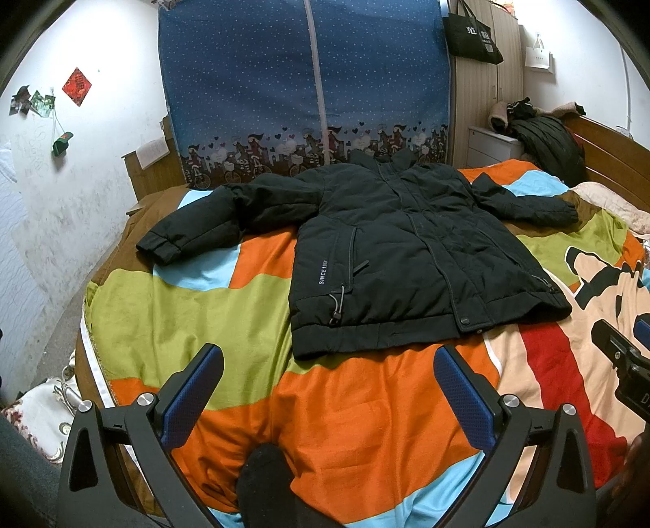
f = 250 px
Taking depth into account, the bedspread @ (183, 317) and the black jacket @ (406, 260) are 34.6 centimetres apart.
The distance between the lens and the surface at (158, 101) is 211.5 centimetres.
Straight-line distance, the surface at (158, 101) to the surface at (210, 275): 345.1 centimetres.
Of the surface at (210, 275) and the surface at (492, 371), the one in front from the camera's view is the surface at (492, 371).
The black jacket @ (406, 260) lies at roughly 35.9 centimetres from the camera.
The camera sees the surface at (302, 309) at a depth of 31.3 centimetres.
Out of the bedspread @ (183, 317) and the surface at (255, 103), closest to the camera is the bedspread @ (183, 317).
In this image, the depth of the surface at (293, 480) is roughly 17.6 centimetres.
